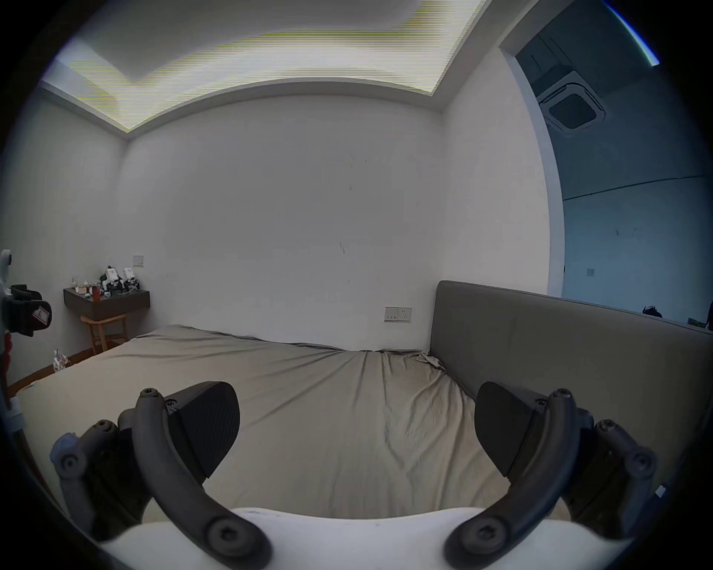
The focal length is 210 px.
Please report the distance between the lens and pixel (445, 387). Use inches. From where the picture was taken, pixel (445, 387) is about 35.1 inches away.
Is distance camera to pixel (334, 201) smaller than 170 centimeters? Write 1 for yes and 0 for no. 1
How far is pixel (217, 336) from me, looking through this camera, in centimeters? The distance between the lens and pixel (217, 336) is 122.4 centimeters.
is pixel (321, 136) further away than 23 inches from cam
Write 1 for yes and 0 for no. 1
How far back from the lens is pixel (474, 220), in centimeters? Pixel (474, 220) appears at a camera distance of 100.4 centimeters.
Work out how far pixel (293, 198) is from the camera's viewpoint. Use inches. Measured from the camera, pixel (293, 198) is 49.0 inches away.
